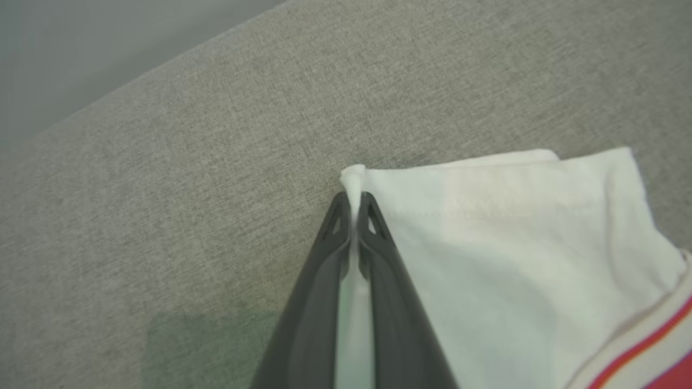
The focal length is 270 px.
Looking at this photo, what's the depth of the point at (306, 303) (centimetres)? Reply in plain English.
Somewhere near 6.3 centimetres.
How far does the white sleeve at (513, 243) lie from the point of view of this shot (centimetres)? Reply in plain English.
Around 9.3 centimetres.
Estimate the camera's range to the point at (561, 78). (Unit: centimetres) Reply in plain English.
Roughly 10.7 centimetres from the viewpoint.
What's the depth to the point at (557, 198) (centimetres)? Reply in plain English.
Approximately 9.4 centimetres.
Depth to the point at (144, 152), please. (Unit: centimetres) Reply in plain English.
11.2 centimetres from the camera.
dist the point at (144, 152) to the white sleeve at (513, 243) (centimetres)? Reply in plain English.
Looks like 15.2 centimetres.
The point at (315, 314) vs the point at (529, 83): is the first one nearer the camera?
Yes
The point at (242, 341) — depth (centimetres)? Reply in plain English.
The point at (242, 341) sits about 9.3 centimetres away.
